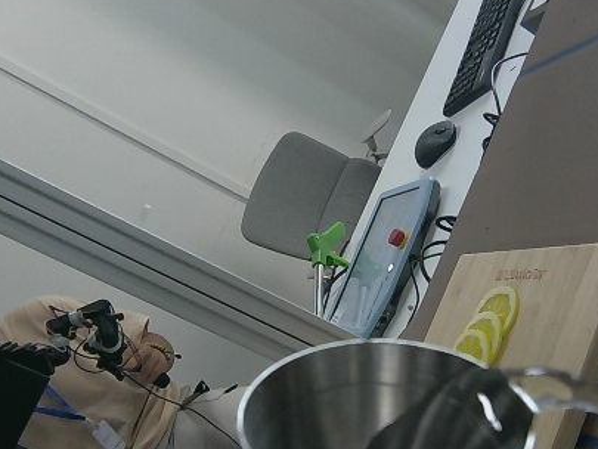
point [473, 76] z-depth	1.23 m
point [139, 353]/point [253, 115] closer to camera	Point [139, 353]
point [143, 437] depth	1.66 m
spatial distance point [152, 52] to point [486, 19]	1.70 m
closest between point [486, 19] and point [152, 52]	Point [486, 19]
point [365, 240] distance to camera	1.30 m
